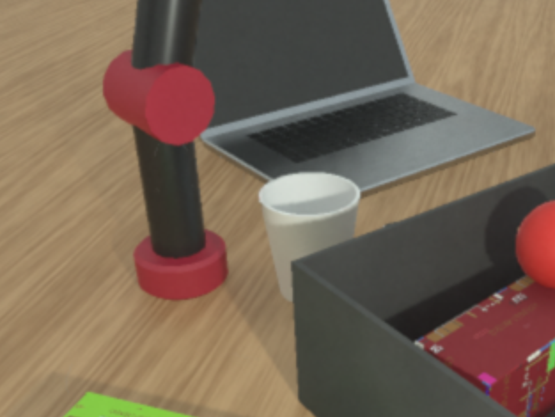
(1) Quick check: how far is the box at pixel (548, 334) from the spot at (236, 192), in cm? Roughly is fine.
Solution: It comes to 46 centimeters.
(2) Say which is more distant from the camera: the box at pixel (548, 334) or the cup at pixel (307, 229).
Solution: It's the cup.
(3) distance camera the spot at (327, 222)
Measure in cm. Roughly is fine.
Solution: It's 65 centimeters away.
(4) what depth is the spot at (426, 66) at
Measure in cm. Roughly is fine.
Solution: 130 centimeters or so.
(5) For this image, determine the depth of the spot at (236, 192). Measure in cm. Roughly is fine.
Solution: Approximately 91 centimeters.
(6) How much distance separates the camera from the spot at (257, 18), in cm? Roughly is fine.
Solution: About 109 centimeters.
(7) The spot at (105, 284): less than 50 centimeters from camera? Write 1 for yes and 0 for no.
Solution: 0
